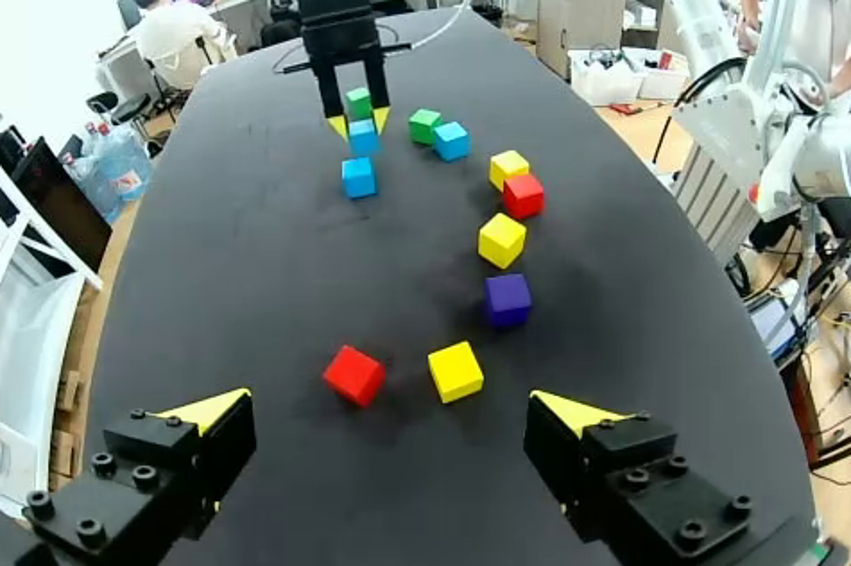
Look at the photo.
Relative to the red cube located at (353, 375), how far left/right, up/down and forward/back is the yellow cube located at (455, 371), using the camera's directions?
right 7.0 centimetres / up 0.5 centimetres / back 0.8 centimetres

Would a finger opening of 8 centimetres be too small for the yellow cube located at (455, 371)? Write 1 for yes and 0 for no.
0

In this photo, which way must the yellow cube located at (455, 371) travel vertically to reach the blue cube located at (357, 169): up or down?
up

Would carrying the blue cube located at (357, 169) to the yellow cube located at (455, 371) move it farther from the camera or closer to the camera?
closer

